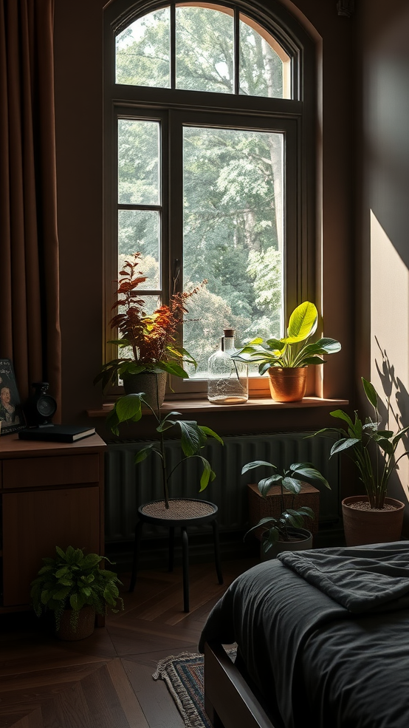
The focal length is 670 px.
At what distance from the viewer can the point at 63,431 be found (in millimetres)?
2792

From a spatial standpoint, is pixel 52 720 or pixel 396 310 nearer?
pixel 52 720

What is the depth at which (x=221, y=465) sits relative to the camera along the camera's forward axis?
11.5ft

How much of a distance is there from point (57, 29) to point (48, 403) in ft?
5.94

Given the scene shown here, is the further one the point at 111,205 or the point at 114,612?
the point at 111,205

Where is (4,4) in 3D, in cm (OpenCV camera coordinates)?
(-92, -166, 306)

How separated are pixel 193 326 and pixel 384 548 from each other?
1919 millimetres

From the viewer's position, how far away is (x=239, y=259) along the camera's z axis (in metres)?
3.72

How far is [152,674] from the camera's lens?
2.38 metres

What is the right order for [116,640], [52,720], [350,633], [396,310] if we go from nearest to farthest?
[350,633], [52,720], [116,640], [396,310]

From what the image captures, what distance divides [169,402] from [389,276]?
1.31m

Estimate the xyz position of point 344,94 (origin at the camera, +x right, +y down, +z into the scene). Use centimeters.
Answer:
(79, -152, 376)

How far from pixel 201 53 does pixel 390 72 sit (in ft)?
3.29

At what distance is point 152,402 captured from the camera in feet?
10.8

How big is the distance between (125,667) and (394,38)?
10.2ft

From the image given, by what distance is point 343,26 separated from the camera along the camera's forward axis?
3735 mm

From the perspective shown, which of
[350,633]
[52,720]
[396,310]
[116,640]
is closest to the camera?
[350,633]

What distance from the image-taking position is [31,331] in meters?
3.12

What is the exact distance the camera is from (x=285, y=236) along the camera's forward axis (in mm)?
3789

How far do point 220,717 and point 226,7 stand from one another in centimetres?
343

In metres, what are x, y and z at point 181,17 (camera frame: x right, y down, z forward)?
(-0.13, -1.86, 3.59)

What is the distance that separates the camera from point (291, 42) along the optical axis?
3.74 metres
